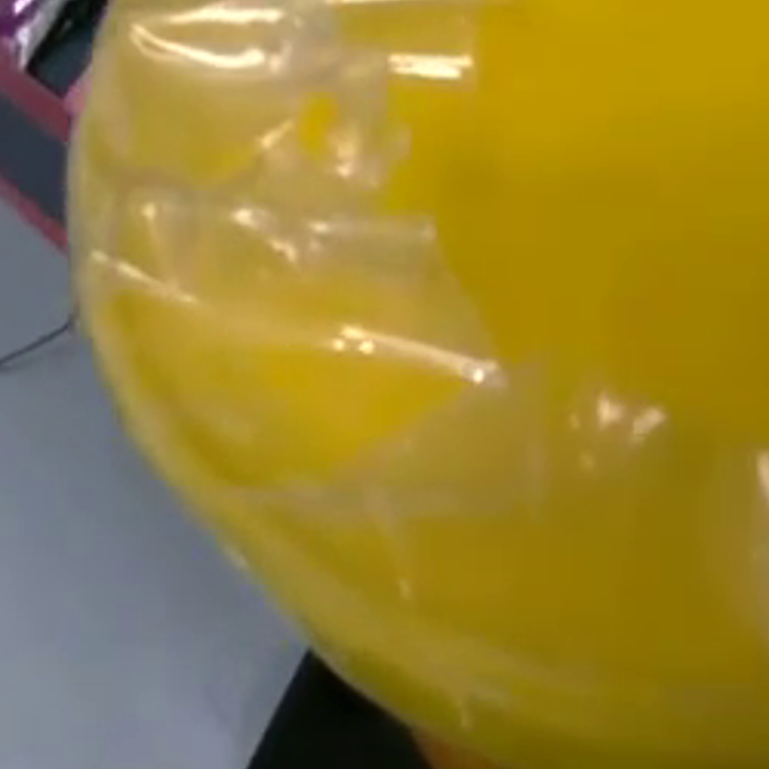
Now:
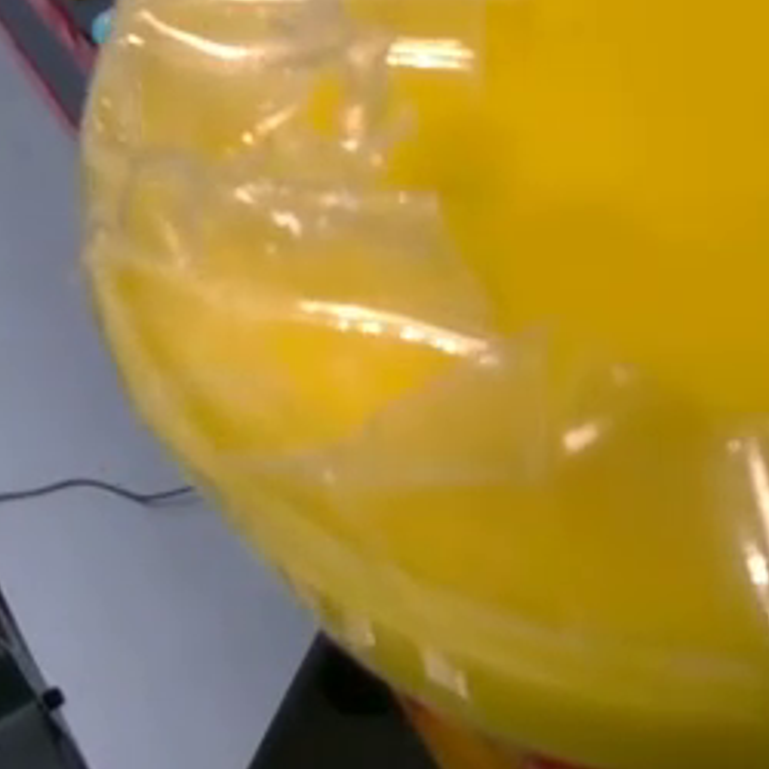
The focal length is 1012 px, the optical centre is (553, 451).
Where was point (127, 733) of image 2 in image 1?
[32, 571]
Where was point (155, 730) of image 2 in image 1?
[58, 562]
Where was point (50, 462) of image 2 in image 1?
out of view
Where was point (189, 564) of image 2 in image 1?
[53, 413]
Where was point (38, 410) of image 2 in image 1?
out of view
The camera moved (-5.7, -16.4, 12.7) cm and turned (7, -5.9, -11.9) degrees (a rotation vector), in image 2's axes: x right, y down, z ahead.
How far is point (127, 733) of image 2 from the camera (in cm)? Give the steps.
In image 1: (32, 571)
Lens distortion: small
With the camera's turn undone = (32, 571) rotated by (-7, 5.9, 11.9) degrees = (125, 592)
Shift in y = 592 - 733 = -141 px
Pixels from centre = 592 - 451 = 141 px
Depth = (focal length × move down - pixels from centre × move ahead) / shift = (1012 × (-16.4) - 141 × 12.7) / (-141) = (-16596.8 - 1790.7) / (-141) = -18387.5 / (-141) = 130.4 cm
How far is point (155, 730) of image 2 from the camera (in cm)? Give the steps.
In image 1: (58, 562)
Lens distortion: small
With the camera's turn undone = (58, 562) rotated by (-7, 5.9, 11.9) degrees = (151, 589)
Shift in y = 589 - 730 = -141 px
Pixels from centre = 589 - 451 = 138 px
Depth = (focal length × move down - pixels from centre × move ahead) / shift = (1012 × (-16.4) - 138 × 12.7) / (-141) = (-16596.8 - 1752.6) / (-141) = -18349.4 / (-141) = 130.1 cm
